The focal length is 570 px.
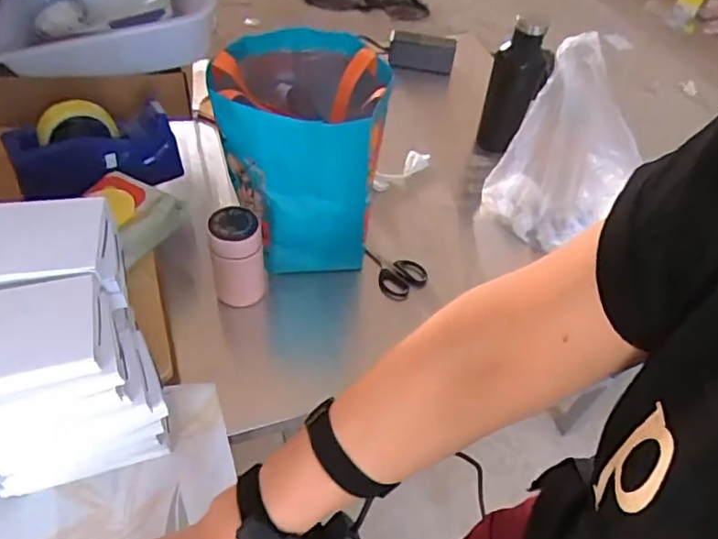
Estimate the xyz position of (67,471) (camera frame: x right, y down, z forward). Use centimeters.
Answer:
(-27.2, 18.8, 52.0)

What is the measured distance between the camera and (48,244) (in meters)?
0.543

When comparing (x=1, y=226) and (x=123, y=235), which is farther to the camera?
(x=123, y=235)

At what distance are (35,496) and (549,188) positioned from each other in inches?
30.26

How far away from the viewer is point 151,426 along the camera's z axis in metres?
0.526

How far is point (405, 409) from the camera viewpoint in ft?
1.186

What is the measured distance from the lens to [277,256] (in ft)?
2.565

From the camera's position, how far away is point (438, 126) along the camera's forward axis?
137.6 centimetres

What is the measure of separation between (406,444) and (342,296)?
48.4 centimetres

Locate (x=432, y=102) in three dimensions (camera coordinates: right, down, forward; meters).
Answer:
(0.164, -0.371, 1.305)

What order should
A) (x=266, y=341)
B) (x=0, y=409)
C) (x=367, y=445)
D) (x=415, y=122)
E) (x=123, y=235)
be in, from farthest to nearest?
(x=415, y=122) → (x=266, y=341) → (x=123, y=235) → (x=0, y=409) → (x=367, y=445)

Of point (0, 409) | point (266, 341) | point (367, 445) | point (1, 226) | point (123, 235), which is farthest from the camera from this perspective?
point (266, 341)

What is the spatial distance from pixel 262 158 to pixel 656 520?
55.2 centimetres

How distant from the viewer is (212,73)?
2.342 feet

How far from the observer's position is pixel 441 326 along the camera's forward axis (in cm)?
36.9

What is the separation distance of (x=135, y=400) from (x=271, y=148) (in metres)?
0.324

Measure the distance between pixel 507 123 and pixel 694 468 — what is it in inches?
33.30

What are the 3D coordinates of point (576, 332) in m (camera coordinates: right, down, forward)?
(0.116, 0.034, 0.306)

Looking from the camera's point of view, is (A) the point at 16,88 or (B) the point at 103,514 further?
(A) the point at 16,88

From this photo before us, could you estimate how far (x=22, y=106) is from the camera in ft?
2.888

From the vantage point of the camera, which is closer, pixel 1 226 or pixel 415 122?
pixel 1 226

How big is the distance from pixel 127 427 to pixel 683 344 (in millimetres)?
448

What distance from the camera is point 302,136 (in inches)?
25.50
